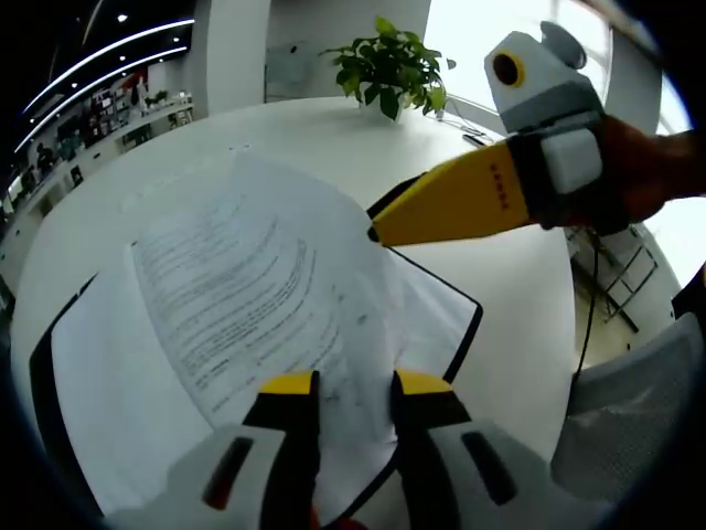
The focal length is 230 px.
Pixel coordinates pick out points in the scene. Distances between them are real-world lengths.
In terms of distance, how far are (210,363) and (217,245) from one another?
10.8cm

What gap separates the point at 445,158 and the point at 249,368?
510 millimetres

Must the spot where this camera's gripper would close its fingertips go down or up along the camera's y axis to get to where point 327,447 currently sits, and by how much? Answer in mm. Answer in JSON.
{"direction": "down", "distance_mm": 36}

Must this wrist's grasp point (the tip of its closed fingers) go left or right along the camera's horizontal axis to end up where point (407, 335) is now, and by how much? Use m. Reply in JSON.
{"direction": "right", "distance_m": 0.030}

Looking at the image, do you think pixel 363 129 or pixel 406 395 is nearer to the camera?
pixel 406 395

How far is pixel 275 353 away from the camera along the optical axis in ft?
0.415

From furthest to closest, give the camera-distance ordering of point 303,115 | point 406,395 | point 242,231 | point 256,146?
point 303,115 > point 256,146 > point 242,231 > point 406,395

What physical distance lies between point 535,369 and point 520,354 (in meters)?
0.023

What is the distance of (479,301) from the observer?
184 mm

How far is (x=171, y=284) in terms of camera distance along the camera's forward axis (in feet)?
0.476

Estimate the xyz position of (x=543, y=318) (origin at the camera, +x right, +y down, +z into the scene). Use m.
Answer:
(0.193, 0.055, 0.177)

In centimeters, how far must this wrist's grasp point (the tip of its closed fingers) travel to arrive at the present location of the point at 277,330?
6.0

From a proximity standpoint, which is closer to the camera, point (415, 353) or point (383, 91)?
point (415, 353)

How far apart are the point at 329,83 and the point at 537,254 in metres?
2.892

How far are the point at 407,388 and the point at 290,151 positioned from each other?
39.7cm

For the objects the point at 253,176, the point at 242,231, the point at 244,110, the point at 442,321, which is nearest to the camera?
the point at 442,321

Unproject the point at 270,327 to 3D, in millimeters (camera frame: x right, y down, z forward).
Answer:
(-54, 39, 138)

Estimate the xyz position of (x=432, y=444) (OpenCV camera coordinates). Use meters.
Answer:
(0.024, 0.055, 0.053)

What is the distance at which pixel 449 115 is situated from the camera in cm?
122.8

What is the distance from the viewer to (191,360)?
4.38 inches

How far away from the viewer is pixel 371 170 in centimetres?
33.3

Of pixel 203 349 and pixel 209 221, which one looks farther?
pixel 209 221

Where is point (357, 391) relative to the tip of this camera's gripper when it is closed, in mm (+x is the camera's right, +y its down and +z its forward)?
(-2, 11, 0)

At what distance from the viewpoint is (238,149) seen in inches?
14.35

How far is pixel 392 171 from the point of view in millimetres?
342

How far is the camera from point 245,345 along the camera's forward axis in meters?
0.127

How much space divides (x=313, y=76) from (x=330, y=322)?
311.1 centimetres
